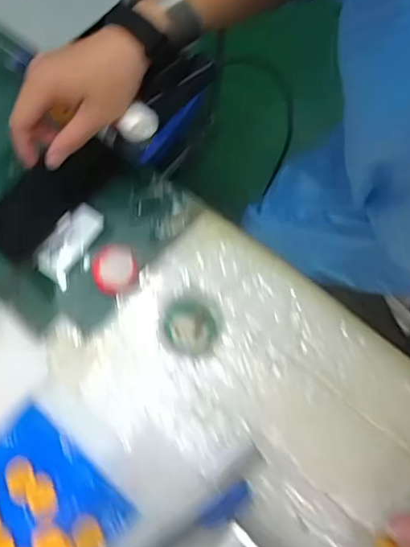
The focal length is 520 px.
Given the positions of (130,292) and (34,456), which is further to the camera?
(130,292)

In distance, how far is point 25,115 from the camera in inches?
15.13

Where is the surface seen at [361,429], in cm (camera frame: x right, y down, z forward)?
(11.5, 11.0, 43.0)

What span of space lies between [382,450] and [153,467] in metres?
0.167

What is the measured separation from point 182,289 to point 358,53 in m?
0.243

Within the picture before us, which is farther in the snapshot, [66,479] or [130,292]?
[130,292]

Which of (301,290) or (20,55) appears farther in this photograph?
(20,55)

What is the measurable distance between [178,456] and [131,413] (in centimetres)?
4.5

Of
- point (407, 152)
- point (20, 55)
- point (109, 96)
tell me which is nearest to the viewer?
point (407, 152)

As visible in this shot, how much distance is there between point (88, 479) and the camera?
1.339ft

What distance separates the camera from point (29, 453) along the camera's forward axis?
41.1cm

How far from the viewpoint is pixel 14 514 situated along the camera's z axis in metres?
0.395

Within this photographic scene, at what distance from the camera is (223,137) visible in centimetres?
66.8

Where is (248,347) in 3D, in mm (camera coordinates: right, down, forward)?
(34, 55, 446)

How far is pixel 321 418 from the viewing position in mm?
433

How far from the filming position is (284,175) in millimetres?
576

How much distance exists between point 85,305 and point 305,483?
0.213 m

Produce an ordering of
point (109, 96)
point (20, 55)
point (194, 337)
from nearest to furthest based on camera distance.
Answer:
1. point (109, 96)
2. point (194, 337)
3. point (20, 55)

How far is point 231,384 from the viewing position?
436 mm

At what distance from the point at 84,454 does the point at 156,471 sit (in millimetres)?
54

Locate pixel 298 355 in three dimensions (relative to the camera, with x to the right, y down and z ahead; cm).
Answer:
(7.3, 6.1, 44.5)

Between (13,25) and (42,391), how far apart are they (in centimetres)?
54.8

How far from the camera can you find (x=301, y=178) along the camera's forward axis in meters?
0.538
